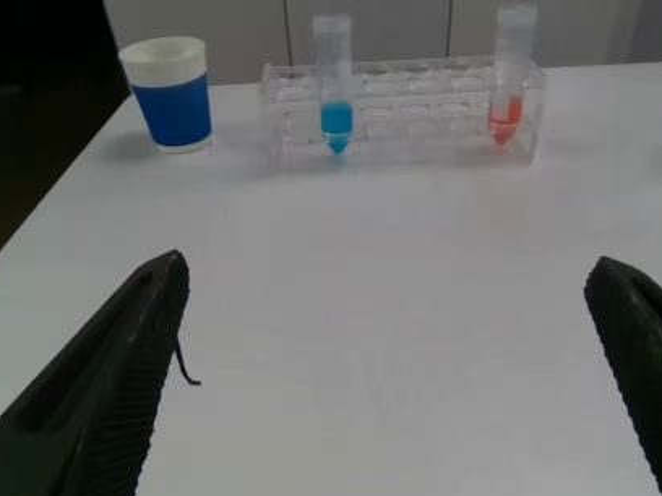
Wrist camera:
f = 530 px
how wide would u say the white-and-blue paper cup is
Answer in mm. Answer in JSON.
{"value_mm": 63}
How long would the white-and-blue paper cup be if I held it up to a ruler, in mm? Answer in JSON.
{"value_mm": 106}
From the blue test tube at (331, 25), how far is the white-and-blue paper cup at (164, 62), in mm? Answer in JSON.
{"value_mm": 150}
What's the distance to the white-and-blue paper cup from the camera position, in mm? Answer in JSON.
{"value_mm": 451}
